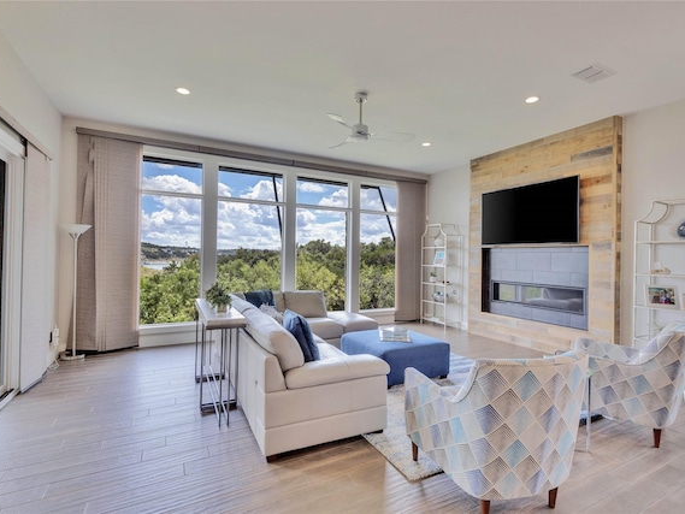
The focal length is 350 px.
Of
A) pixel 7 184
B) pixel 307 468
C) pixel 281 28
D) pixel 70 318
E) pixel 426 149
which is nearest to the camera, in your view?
pixel 307 468

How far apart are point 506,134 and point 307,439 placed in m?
4.61

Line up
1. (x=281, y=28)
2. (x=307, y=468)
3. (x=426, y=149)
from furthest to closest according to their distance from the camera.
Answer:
(x=426, y=149)
(x=281, y=28)
(x=307, y=468)

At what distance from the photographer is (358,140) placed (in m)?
3.61

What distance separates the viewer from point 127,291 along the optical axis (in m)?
4.83

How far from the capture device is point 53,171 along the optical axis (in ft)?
13.7

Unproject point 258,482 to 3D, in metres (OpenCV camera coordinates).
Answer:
(-0.49, 1.33, 2.06)

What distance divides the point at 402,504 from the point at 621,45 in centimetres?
369

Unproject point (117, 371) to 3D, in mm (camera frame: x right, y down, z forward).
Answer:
(-2538, 1293, 3970)

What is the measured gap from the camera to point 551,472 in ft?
5.55

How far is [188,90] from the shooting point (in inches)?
146

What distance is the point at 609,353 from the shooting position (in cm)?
288

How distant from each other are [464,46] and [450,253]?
14.4 ft

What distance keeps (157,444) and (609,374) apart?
329cm

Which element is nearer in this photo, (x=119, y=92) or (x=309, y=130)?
(x=119, y=92)

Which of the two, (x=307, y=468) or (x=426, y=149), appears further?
(x=426, y=149)

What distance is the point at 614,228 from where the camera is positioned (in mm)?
4232

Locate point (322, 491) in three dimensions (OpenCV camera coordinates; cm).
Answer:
(-11, 133, 197)

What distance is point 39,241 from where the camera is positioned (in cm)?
361

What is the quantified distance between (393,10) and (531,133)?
3.27 metres

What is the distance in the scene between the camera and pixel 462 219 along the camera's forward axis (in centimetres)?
644

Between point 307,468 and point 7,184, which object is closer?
point 307,468

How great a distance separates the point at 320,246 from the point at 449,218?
2577mm
